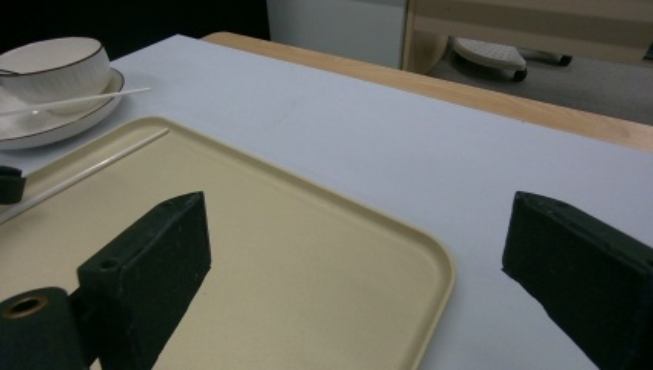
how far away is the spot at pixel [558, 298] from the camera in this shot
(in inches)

3.4 in.

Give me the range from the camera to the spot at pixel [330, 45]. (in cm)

152.4 cm.

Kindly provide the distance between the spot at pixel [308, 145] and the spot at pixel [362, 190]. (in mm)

84 mm.

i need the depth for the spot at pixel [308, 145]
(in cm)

34.4 cm.

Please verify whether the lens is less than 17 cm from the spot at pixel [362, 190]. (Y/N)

N.

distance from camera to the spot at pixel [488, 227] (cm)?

25.7 cm.

